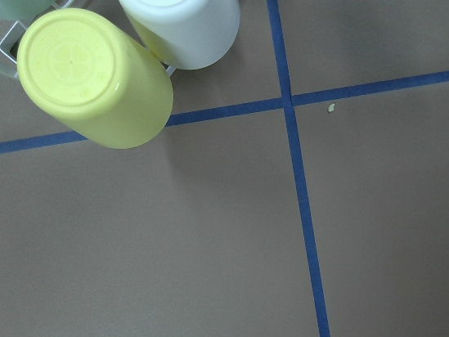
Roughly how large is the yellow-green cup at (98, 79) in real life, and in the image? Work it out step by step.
Physical span ≈ 9.8 cm
Opposite edges: (26, 32), (165, 124)
Span in the image = sqrt((165 - 26)^2 + (124 - 32)^2) = 167 px
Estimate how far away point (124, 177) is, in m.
0.353
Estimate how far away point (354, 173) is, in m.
0.359
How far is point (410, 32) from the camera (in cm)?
35.3
